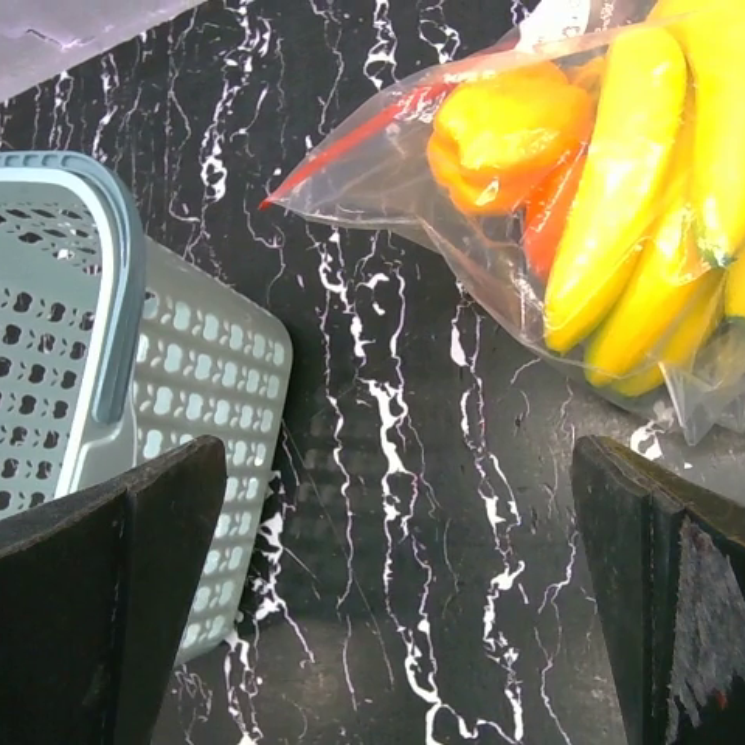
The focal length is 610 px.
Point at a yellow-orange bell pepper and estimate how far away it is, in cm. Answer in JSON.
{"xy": [508, 124], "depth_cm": 28.4}
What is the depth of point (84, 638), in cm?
8.5
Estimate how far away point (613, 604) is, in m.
0.12
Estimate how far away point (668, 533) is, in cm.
9.2
